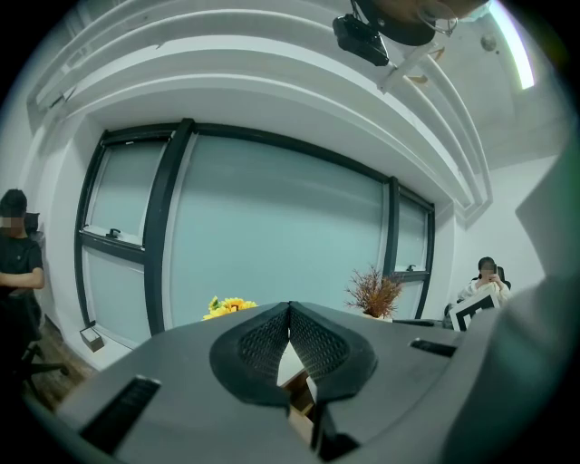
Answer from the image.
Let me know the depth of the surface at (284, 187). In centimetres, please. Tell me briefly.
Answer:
Approximately 84.7 cm.
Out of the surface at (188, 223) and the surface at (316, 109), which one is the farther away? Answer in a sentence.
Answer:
The surface at (188, 223) is the more distant one.
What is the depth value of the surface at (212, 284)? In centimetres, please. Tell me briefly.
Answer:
72.9 cm from the camera.
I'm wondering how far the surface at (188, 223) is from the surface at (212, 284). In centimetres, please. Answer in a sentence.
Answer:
I get 38.9 cm.
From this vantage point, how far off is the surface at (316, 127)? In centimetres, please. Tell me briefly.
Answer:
Approximately 67.5 cm.
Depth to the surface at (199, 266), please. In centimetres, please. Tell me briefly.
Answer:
71.3 cm, roughly.
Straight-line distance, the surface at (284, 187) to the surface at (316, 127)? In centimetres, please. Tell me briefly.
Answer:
Close to 41.6 cm.
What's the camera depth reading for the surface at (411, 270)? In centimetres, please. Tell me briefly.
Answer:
Looks like 113.6 cm.
